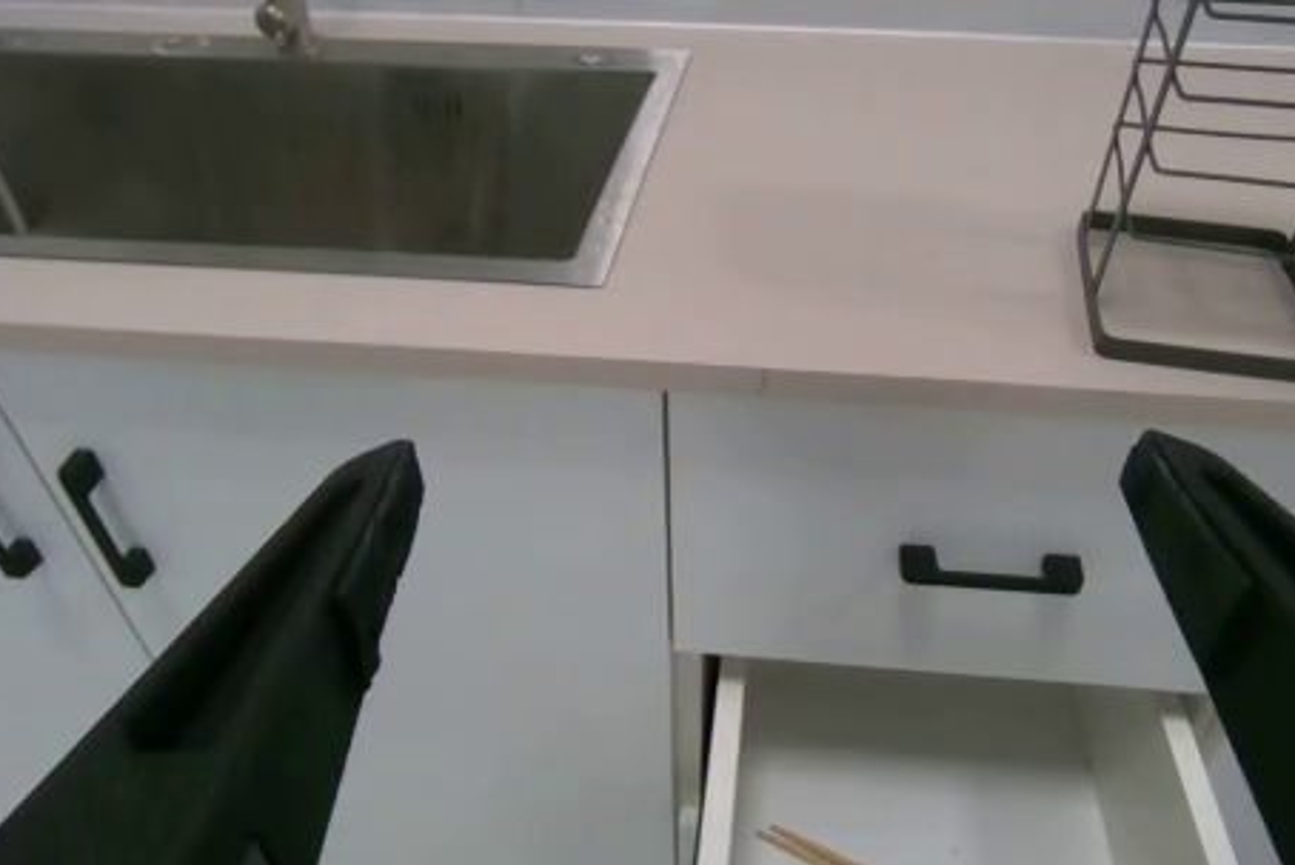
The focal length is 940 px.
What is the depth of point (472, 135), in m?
0.834
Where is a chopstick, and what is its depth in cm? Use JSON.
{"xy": [808, 852], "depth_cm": 69.8}
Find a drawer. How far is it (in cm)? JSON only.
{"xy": [1011, 795], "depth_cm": 73.4}
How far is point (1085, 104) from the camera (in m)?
0.742
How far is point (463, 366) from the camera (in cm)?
45.7
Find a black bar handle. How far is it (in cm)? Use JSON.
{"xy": [129, 560], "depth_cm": 59.0}
